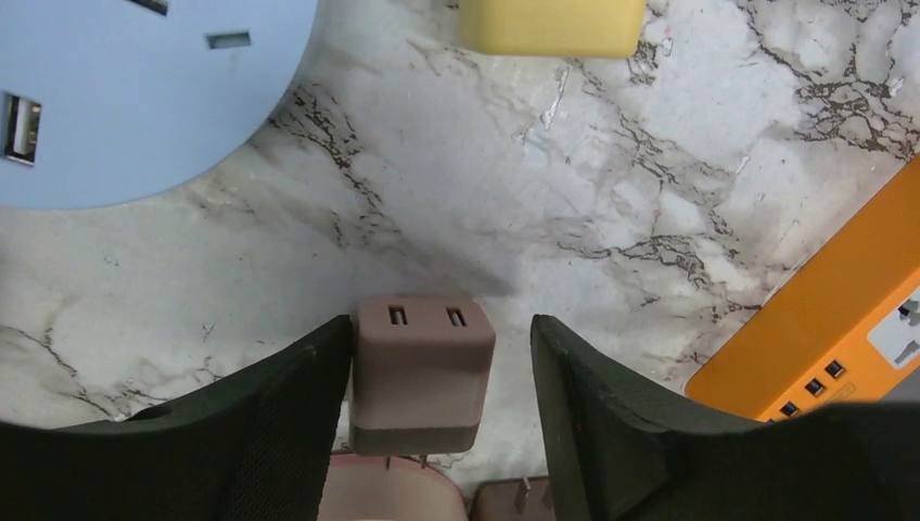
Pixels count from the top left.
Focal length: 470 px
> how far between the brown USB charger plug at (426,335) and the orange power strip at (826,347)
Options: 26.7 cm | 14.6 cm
14.6 cm
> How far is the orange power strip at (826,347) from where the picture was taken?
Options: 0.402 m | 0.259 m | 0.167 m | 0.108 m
0.167 m
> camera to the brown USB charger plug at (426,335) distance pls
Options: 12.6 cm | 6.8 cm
12.6 cm
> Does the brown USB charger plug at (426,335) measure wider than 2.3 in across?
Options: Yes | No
No
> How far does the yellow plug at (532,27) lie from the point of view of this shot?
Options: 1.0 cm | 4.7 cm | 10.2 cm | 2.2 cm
10.2 cm
